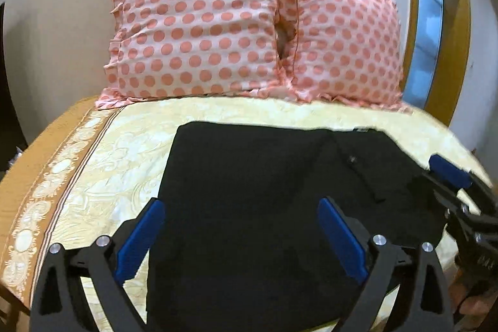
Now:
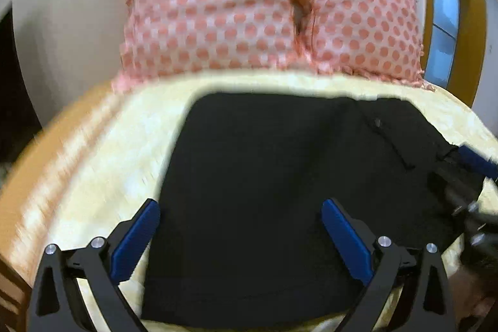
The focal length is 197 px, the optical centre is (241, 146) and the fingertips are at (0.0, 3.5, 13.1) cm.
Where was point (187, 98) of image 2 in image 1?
[170, 125]
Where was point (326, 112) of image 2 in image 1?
[304, 143]
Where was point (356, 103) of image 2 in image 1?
[332, 135]
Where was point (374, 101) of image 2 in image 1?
[350, 132]
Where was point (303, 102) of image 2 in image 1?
[283, 133]
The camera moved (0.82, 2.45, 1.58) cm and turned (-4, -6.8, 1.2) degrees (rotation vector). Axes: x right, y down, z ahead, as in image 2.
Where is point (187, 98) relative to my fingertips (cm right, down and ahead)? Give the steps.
Match in image 1: (170, 125)
Lens distortion: too large to triangulate
Depth: about 32.7 cm
Right of the camera: about -9.5 cm
Down from the camera: about -8.2 cm
Offset = (right, down, depth) - fingertips = (-9.5, -8.2, 32.7) - (0.0, 3.5, 13.1) = (-9.5, -11.7, 19.6) cm
Between the fingers? no
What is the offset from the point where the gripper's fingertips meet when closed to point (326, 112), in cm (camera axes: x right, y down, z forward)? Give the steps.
Match in image 1: (304, 143)
Lens distortion: too large to triangulate
Depth: about 20.4 cm
Right of the camera: about 9.4 cm
Down from the camera: about -3.8 cm
Offset = (right, down, depth) - fingertips = (9.4, -3.8, 20.4) - (0.0, 3.5, 13.1) = (9.4, -7.3, 7.3) cm
Between the fingers? no
